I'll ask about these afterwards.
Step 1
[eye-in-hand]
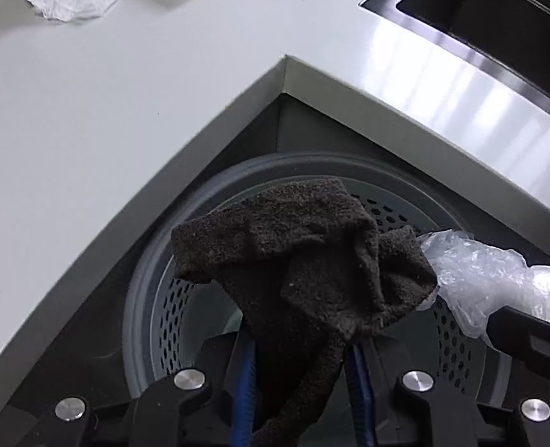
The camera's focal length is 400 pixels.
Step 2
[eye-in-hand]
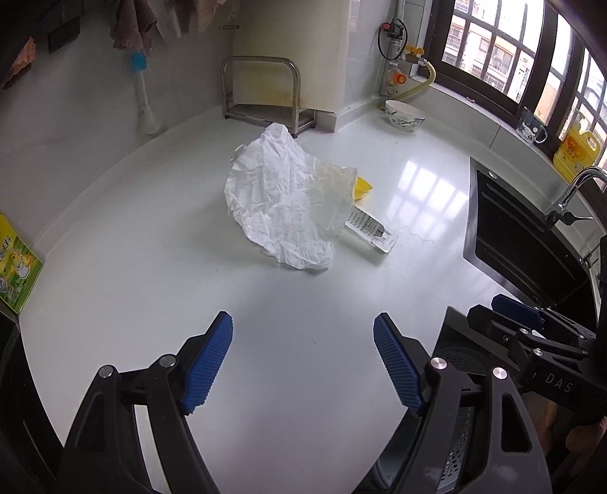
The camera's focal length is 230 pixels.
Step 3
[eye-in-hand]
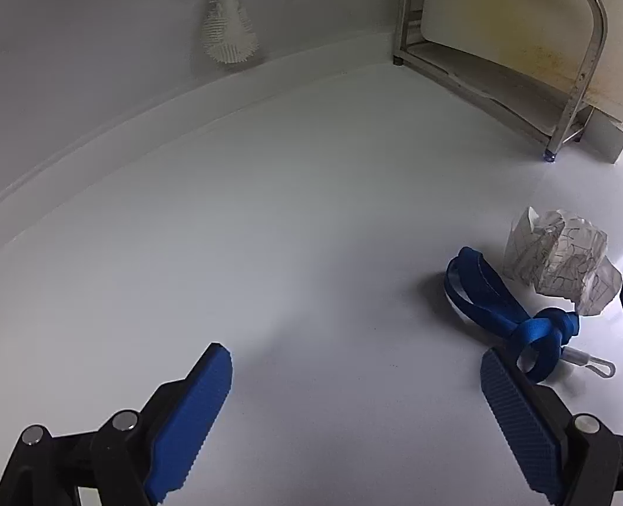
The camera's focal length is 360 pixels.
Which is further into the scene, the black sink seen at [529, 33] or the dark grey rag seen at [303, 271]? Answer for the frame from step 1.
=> the black sink
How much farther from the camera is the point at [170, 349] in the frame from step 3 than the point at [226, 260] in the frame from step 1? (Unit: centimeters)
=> 9.3 centimetres
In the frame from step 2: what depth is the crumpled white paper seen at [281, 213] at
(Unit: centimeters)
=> 27.2 centimetres
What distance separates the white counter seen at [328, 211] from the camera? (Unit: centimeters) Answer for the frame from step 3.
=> 24.3 centimetres
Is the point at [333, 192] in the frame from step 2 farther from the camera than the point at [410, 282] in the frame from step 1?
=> yes
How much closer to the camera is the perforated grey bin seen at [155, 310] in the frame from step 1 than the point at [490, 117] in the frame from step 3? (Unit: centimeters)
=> 5.3 centimetres
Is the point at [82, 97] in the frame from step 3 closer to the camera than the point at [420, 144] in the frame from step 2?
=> yes
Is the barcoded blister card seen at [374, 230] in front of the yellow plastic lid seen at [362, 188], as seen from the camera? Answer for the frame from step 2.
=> yes
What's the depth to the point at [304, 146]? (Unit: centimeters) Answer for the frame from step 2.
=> 41.6 centimetres
